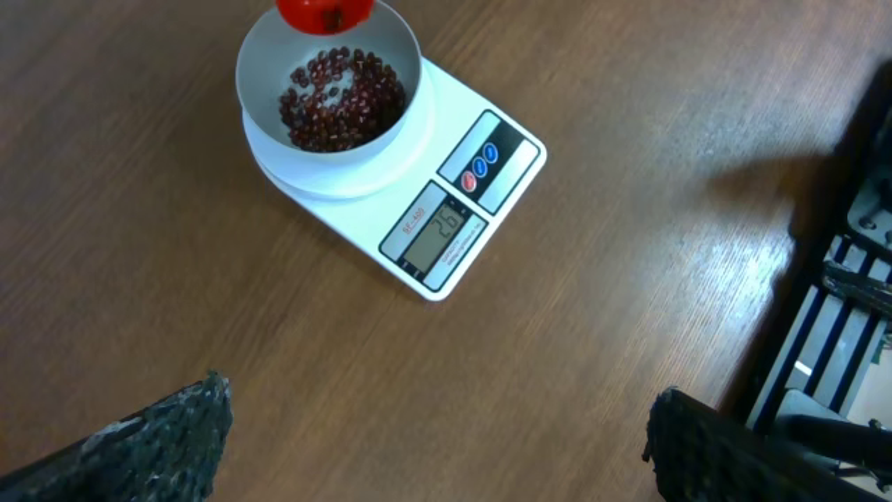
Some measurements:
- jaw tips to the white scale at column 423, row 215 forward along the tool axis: 24.8 cm
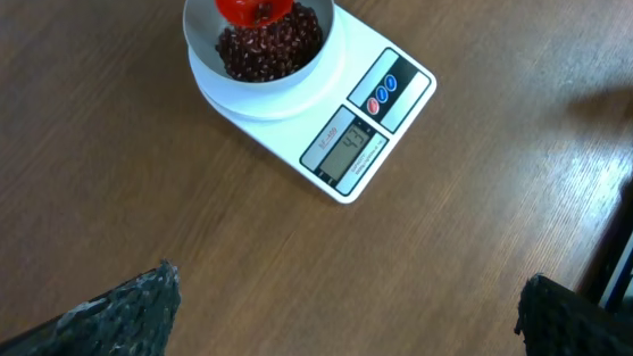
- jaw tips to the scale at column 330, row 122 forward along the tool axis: 25.3 cm
